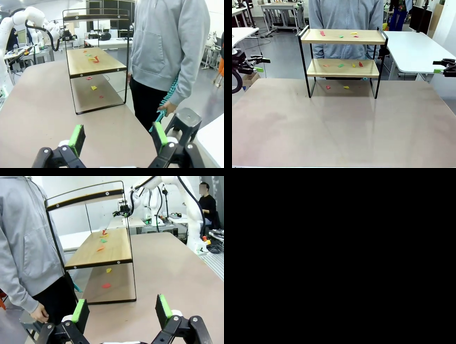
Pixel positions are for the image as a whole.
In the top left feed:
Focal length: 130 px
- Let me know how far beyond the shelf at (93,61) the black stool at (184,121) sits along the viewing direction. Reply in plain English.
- From the camera, the black stool at (184,121) is more distant than the shelf at (93,61) by 465mm.
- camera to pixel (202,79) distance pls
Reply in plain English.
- The distance between the camera and pixel (202,79) comes out to 2732mm.
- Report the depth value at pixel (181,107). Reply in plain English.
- The z-distance from the camera to pixel (181,107) is 1799mm.
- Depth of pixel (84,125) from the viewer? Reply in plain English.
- The z-distance from the camera to pixel (84,125) is 421mm.
